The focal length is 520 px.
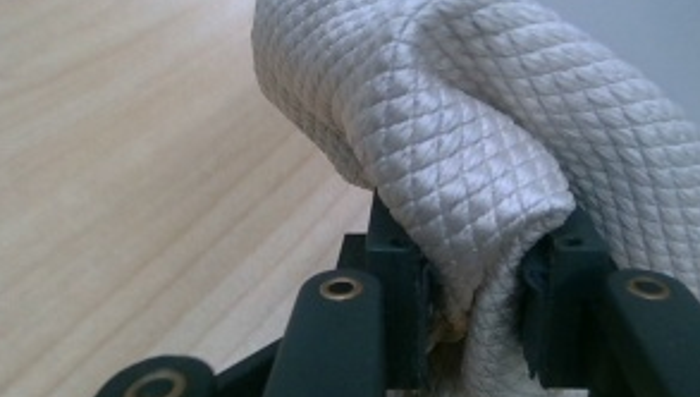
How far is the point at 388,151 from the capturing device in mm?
72

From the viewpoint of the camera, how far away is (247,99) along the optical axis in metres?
0.195

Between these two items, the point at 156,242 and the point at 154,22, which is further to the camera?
the point at 154,22

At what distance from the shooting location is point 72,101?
19.9cm

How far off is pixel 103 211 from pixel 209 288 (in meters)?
0.046

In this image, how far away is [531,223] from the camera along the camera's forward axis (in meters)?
0.071

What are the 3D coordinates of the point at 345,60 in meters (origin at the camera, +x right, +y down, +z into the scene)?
(-0.001, -0.020, 0.076)

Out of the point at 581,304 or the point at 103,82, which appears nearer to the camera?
the point at 581,304

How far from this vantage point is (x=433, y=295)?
8.1 cm

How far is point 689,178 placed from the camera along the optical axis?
73 millimetres

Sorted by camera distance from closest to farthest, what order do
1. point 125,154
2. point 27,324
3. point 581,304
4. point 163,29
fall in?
point 581,304 → point 27,324 → point 125,154 → point 163,29

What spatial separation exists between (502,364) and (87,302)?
0.418ft

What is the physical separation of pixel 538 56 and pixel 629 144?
0.066 feet

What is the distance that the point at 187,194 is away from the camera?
0.177 m

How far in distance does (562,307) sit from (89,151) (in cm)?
17.0

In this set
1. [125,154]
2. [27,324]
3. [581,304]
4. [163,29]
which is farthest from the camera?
[163,29]

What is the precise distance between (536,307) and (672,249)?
24mm

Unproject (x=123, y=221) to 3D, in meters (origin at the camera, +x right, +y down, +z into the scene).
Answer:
(-0.071, 0.007, 0.174)

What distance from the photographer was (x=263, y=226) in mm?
169

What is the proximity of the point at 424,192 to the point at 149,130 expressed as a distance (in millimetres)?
146

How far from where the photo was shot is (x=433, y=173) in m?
0.070

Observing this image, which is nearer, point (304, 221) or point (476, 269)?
point (476, 269)

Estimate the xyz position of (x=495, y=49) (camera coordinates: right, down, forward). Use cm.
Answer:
(2.1, -2.1, 7.0)
